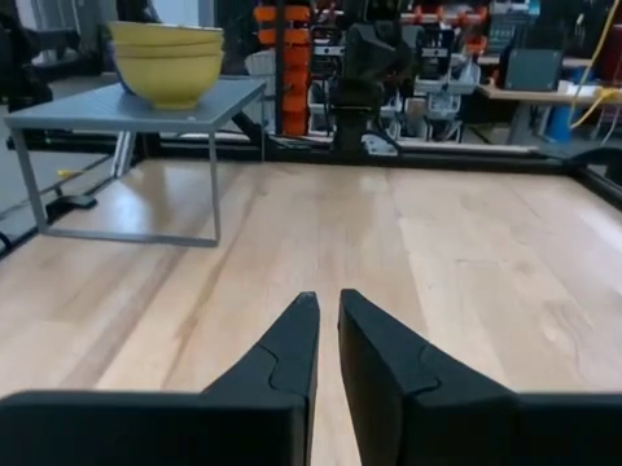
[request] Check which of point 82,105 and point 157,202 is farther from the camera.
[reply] My answer is point 157,202.
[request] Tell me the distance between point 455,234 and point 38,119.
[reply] Estimated: 48.0 cm.
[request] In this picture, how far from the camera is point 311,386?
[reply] It's 6.7 cm away.
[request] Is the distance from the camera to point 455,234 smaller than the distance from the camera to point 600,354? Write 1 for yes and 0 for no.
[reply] 0
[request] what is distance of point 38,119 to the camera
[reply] Estimated at 41.6 cm.
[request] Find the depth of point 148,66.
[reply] That's 43.1 cm.
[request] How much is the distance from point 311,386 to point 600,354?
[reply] Roughly 34.5 cm.
